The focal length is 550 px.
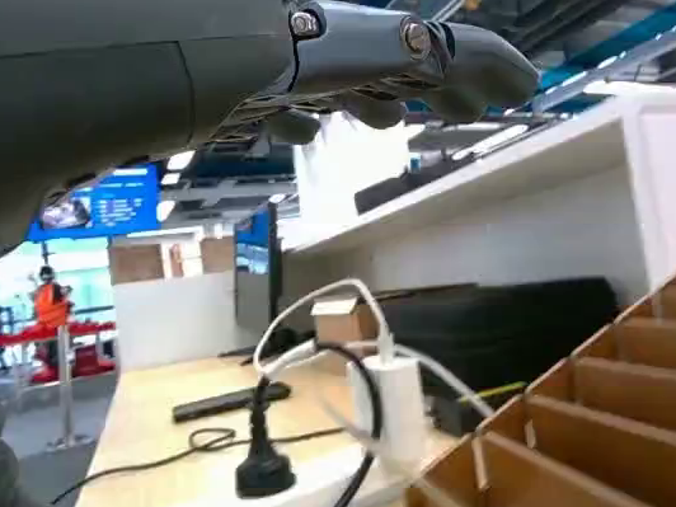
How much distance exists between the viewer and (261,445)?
33.5 centimetres

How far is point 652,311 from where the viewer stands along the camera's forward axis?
219 millimetres

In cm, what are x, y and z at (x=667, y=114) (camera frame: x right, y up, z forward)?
(23.2, 9.8, 36.6)

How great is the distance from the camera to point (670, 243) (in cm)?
35.5

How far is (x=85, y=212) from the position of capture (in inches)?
241.11

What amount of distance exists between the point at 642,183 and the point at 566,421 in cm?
24.7

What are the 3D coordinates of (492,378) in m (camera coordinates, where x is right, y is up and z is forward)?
(0.152, -0.122, 0.522)

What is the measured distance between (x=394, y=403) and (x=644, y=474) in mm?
202

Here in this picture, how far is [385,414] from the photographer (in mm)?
344

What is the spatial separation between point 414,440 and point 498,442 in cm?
17.5

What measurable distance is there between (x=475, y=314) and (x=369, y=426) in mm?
227

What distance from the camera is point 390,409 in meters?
0.343

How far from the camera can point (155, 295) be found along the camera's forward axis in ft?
5.112

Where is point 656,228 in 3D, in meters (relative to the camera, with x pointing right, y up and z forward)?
(0.218, 0.017, 0.356)

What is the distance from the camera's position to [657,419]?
0.173 metres

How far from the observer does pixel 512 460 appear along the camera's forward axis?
174 mm
